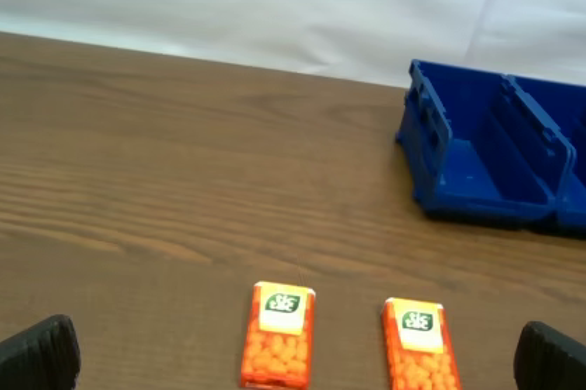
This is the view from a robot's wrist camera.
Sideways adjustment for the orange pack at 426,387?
Around 69 millimetres to the right.
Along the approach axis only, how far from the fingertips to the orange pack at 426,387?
Still 102 millimetres.
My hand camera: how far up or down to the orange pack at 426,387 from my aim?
Shift 134 millimetres down to line up.
